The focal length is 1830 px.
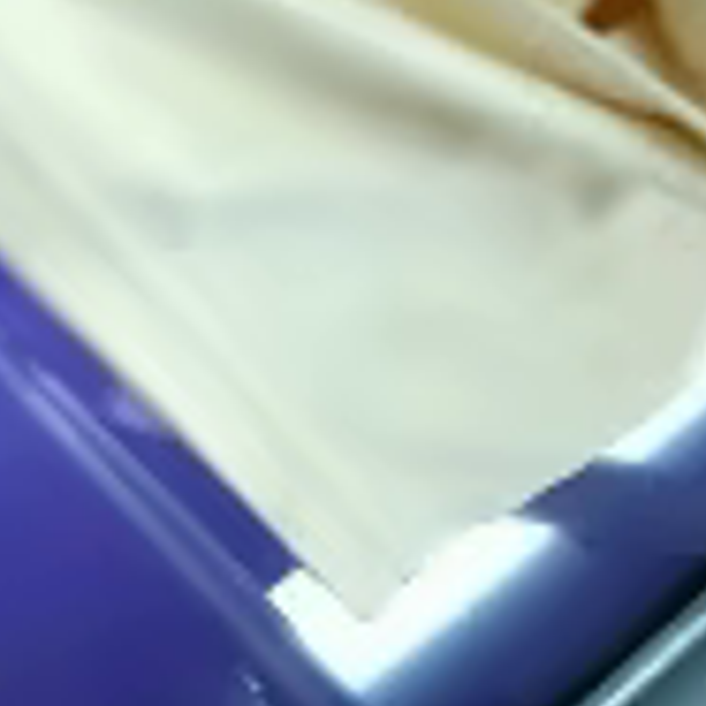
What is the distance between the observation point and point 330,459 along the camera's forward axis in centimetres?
36.9

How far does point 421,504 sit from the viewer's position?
1.268ft

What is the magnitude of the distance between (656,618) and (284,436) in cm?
12.9

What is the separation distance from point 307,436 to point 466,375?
38 mm

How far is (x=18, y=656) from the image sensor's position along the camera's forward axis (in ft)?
1.142

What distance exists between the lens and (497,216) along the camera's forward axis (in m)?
0.366

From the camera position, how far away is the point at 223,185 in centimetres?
32.9

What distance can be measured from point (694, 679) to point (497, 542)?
0.077 meters

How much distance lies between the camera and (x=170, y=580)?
1.181 ft

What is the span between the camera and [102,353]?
0.332 meters

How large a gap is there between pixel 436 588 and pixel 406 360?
0.193 feet

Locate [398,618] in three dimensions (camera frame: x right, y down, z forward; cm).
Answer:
(1.0, 5.8, 39.7)

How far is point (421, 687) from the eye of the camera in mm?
408

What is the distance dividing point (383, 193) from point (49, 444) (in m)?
0.079

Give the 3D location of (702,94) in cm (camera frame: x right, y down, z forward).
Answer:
(7.3, -5.4, 38.5)

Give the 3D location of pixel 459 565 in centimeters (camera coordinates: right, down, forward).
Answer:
(2.3, 4.7, 40.0)

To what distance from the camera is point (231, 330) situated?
0.344m
